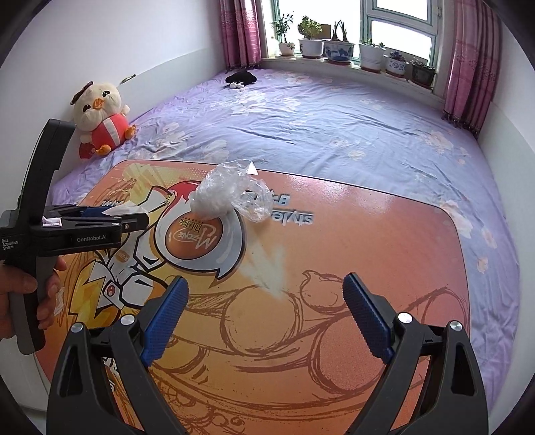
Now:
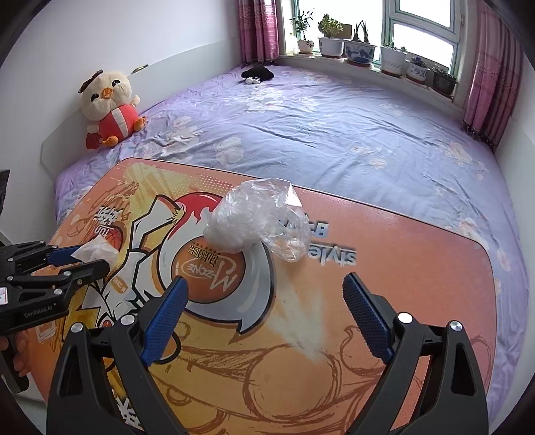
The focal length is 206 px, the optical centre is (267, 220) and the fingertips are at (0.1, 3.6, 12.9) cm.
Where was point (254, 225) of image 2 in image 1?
[226, 193]
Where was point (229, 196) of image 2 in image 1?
[208, 176]
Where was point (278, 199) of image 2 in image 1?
[241, 172]
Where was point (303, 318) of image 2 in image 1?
[268, 264]
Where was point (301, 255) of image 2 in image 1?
[266, 217]
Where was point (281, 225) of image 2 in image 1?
[250, 198]
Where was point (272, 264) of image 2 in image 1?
[243, 225]
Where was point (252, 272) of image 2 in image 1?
[228, 233]
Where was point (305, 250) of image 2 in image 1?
[269, 214]
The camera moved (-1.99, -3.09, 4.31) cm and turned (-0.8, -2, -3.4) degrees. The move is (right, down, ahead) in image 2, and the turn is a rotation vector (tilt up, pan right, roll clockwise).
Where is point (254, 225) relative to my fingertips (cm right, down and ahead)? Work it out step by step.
Same point in image 1: (226, 193)
Lens distortion: small
Without the rotation = (226, 193) rotated by (0.8, 2, 3.4) degrees = (235, 188)
Disparity in y = 188 - 225 = -37 px
Pixels from centre = 188 - 220 = -32 px
Depth = (focal length * move down - pixels from centre * move ahead) / disparity = (206 * (-3.09) - (-32) * 4.31) / (-37) = (-636.54 - (-137.92)) / (-37) = -498.62 / (-37) = 13.5 cm
Right of the camera = (x - centre x) * depth / focal length = (254 - 267) * 13.5 / 206 = -0.9 cm
Down from the camera = (y - centre y) * depth / focal length = (225 - 220) * 13.5 / 206 = 0.3 cm
From the fingertips = (right, down, depth) - fingertips = (-0.9, 0.3, 13.5) - (0.1, 3.6, 12.9) = (-1.0, -3.3, 0.6) cm
Between the fingers? no
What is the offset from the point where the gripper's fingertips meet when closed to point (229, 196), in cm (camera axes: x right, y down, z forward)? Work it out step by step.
Same point in image 1: (208, 176)
Lens distortion: too large to triangulate
Estimated depth ~ 14.5 cm
Right of the camera = (x - centre x) * depth / focal length = (229 - 267) * 14.5 / 206 = -2.7 cm
Down from the camera = (y - centre y) * depth / focal length = (196 - 220) * 14.5 / 206 = -1.7 cm
From the fingertips = (right, down, depth) - fingertips = (-2.7, -1.7, 14.5) - (0.1, 3.6, 12.9) = (-2.8, -5.3, 1.6) cm
Between the fingers? no
